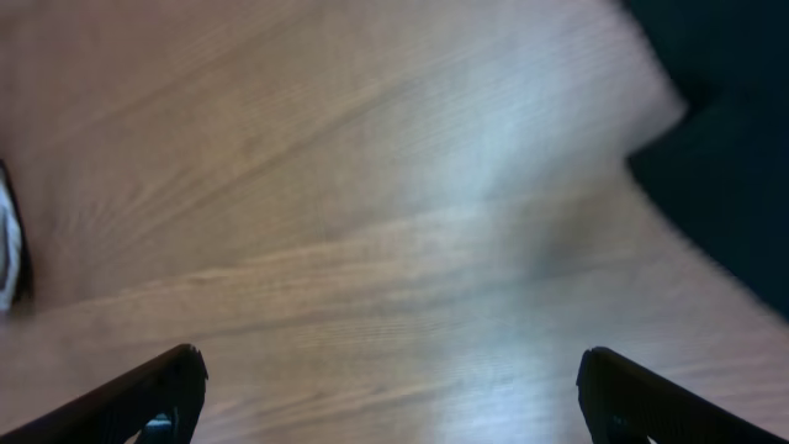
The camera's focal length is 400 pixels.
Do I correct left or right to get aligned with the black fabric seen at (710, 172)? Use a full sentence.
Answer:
The lateral correction needed for the black fabric seen at (710, 172) is to the right.
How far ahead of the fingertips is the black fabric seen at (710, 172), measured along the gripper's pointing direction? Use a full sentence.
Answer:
Depth-wise, along the approach, the black fabric seen at (710, 172) lies in front of the fingers by 0.182 meters.
